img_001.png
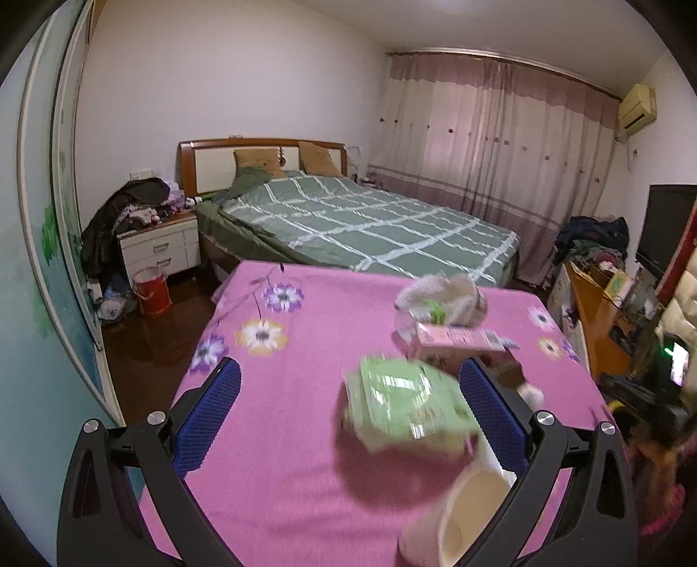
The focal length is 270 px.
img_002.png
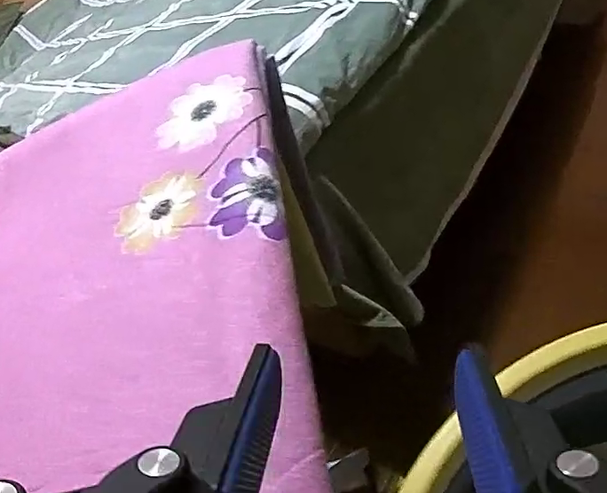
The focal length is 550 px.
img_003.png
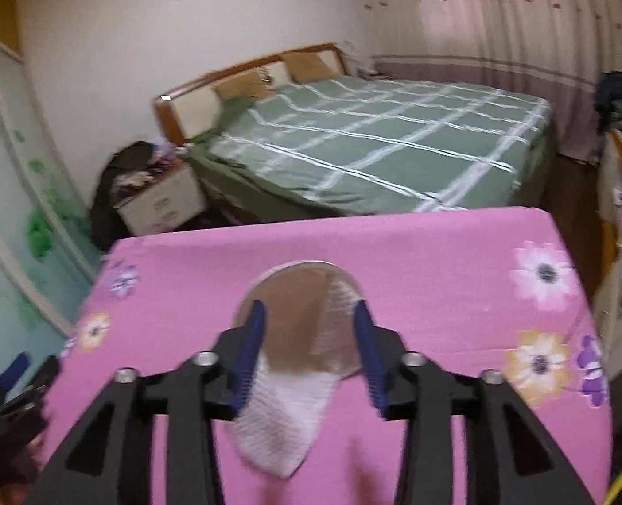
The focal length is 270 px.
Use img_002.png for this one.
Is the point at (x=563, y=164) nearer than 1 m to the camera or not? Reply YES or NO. NO
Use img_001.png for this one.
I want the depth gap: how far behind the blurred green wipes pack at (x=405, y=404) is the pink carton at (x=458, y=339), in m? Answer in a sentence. It's 0.092 m deeper.
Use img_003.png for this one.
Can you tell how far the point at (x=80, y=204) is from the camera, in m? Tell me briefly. About 1.499 m.
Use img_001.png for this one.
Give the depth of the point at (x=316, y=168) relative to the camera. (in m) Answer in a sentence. The camera is 2.481 m from the point at (x=316, y=168).
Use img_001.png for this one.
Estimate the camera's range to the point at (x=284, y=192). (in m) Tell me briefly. 1.927 m or so.
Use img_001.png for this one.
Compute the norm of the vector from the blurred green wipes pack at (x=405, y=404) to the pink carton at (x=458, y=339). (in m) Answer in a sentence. They're about 0.132 m apart.
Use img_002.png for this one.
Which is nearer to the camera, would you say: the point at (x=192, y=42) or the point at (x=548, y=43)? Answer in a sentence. It's the point at (x=192, y=42).
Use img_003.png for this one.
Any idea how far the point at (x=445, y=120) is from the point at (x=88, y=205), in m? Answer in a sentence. The distance is about 2.461 m.
